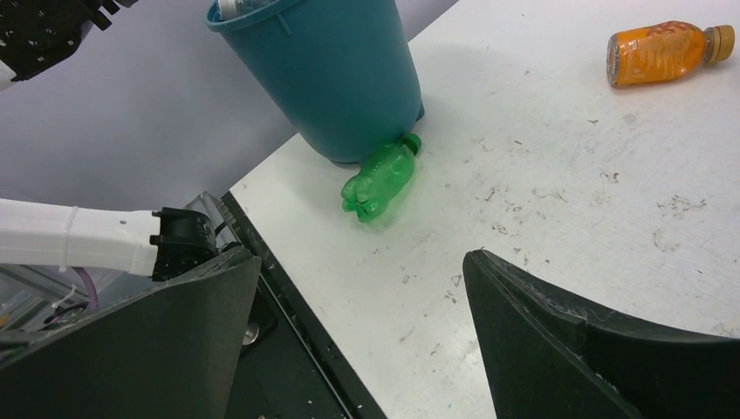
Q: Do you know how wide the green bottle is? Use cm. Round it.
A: 6 centimetres
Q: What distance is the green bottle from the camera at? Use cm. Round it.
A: 49 centimetres
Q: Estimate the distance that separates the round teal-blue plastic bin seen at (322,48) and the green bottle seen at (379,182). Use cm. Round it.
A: 17 centimetres
